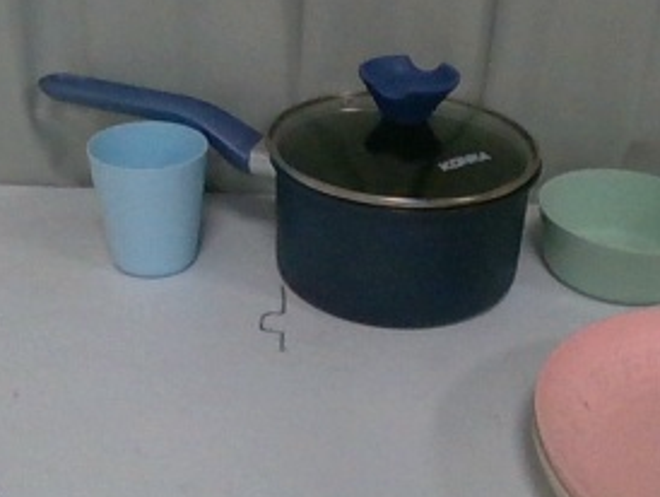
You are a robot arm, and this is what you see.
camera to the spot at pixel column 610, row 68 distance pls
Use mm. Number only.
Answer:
664
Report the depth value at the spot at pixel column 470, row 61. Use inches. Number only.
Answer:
26.2
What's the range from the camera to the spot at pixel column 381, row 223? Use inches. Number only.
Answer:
21.5
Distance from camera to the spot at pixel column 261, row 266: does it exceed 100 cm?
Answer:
Nope.
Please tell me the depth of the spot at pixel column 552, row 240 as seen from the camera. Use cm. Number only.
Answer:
63.8
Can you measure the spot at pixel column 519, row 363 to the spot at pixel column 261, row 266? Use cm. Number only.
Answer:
18.6
